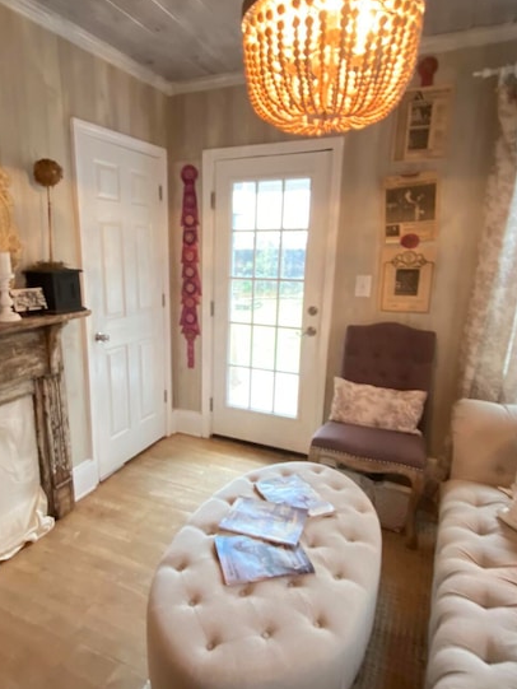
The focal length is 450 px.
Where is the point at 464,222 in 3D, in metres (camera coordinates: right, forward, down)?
(1.08, 2.56, -0.65)

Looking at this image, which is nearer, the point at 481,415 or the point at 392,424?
the point at 481,415

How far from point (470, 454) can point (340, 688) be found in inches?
46.5

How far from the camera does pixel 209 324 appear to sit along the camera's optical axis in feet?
10.6

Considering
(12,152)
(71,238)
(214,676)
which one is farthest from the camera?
(71,238)

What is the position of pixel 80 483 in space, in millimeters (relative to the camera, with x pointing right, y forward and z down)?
(-1046, 2524, 813)

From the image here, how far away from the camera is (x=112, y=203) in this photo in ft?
8.55

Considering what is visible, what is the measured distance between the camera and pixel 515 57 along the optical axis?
240 cm

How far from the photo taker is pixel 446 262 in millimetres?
2618

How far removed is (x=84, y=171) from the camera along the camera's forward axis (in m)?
2.37

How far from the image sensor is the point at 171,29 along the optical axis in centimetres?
226

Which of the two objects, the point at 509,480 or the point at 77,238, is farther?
the point at 77,238

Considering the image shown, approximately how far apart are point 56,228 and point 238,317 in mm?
1353

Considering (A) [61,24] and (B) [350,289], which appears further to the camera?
(B) [350,289]

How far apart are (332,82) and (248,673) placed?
4.58ft

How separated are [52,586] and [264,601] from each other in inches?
45.6

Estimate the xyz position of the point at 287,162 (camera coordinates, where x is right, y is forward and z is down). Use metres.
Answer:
(0.16, 2.83, -1.12)

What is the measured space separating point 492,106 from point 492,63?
8.3 inches

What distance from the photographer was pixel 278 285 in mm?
3001

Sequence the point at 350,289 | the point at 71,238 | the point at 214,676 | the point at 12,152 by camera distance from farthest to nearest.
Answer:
the point at 350,289 > the point at 71,238 > the point at 12,152 > the point at 214,676

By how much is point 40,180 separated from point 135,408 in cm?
156

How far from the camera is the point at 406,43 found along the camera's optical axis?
1086mm

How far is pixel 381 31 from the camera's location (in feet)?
3.36
